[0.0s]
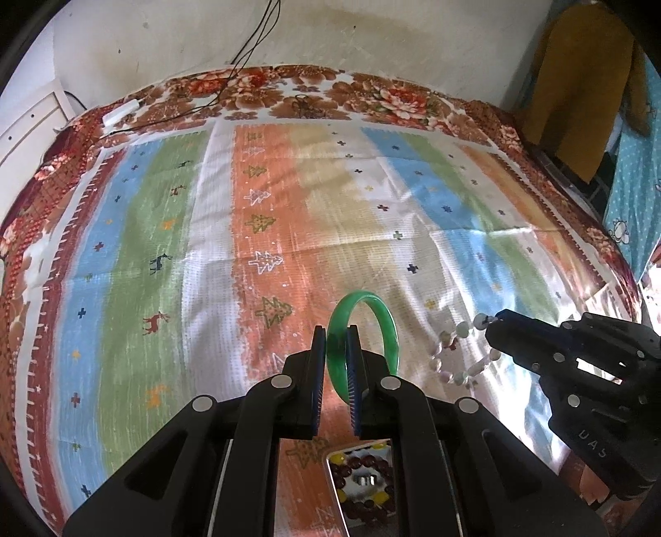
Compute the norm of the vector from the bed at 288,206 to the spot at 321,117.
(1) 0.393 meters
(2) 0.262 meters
(1) 0.393 meters

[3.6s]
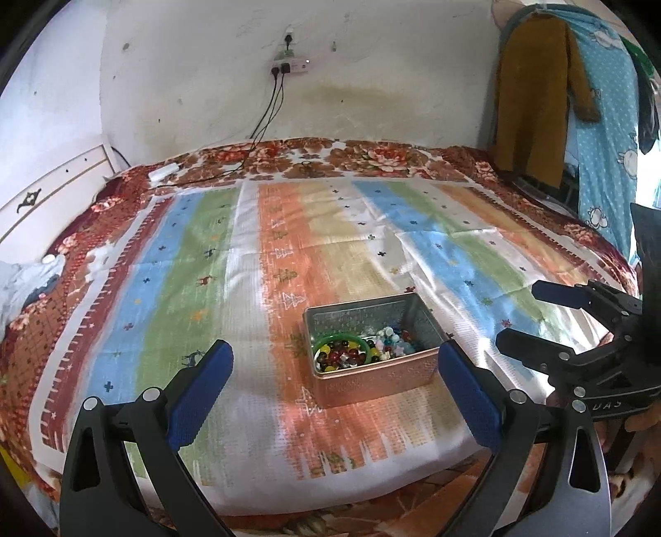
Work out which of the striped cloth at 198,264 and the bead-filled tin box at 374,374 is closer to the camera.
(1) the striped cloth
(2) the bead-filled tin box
(2) the bead-filled tin box

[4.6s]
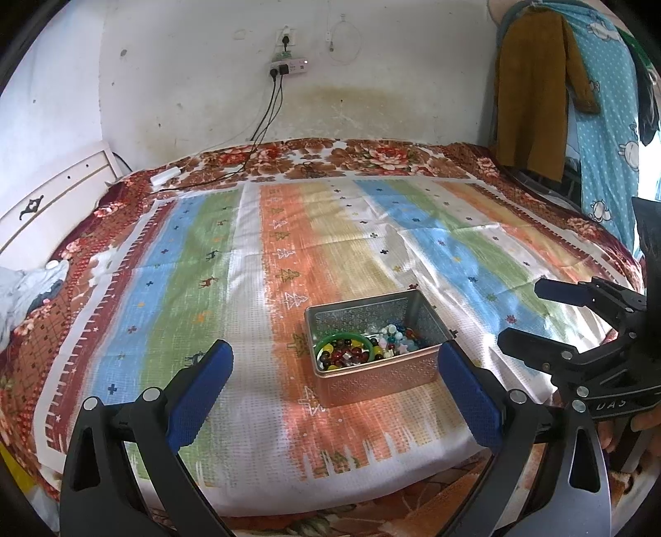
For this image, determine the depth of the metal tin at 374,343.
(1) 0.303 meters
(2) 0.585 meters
(1) 0.303 meters

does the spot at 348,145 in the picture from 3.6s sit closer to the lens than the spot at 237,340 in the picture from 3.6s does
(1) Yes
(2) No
(2) No

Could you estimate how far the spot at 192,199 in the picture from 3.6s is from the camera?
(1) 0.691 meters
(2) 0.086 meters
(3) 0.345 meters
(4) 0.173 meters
(1) 0.691 meters

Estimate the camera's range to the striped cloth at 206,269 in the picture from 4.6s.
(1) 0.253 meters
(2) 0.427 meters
(2) 0.427 meters

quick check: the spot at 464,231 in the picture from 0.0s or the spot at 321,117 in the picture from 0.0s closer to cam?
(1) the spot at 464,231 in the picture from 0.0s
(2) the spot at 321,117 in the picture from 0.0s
(1) the spot at 464,231 in the picture from 0.0s

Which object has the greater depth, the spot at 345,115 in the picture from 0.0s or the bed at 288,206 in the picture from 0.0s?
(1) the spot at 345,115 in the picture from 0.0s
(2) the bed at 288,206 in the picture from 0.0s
(1) the spot at 345,115 in the picture from 0.0s

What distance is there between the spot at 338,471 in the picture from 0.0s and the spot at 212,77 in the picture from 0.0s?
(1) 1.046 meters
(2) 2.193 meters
(1) 1.046 meters

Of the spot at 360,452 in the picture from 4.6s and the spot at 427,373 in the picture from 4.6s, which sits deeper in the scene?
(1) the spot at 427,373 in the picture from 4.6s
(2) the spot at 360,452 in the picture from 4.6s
(1) the spot at 427,373 in the picture from 4.6s

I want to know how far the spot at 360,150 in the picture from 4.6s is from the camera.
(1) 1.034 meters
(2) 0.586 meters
(1) 1.034 meters

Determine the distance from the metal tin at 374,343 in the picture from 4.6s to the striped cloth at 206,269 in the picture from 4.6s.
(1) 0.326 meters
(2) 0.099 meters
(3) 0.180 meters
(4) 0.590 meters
(1) 0.326 meters

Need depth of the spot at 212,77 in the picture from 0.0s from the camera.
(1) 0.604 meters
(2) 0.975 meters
(1) 0.604 meters

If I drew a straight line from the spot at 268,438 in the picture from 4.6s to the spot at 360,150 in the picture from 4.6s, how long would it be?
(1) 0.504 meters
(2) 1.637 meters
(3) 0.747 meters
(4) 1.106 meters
(4) 1.106 meters

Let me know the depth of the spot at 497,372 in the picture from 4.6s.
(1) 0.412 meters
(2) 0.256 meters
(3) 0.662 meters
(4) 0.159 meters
(2) 0.256 meters

